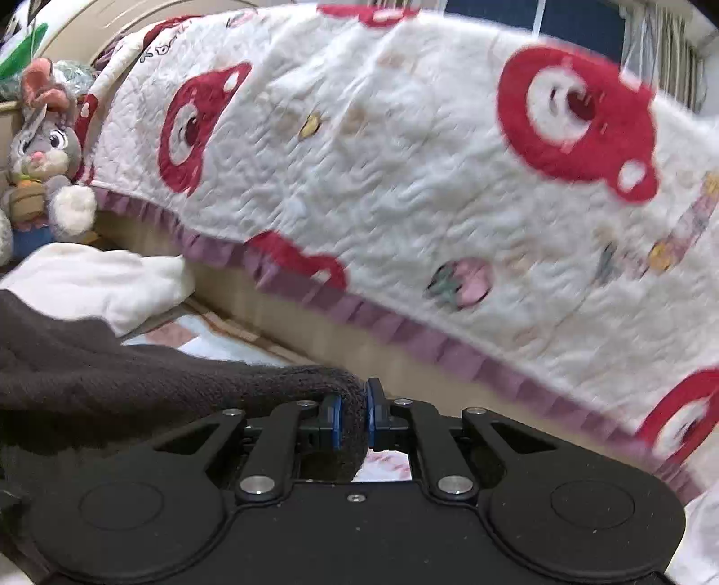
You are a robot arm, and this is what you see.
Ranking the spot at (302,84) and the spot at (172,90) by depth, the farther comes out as the spot at (172,90).
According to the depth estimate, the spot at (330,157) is 15.4 in from the camera.
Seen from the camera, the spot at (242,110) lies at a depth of 16.5 in.
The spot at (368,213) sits 15.6 in from the camera.
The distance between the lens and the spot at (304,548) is 1.6 in.
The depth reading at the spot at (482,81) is 12.3 in.
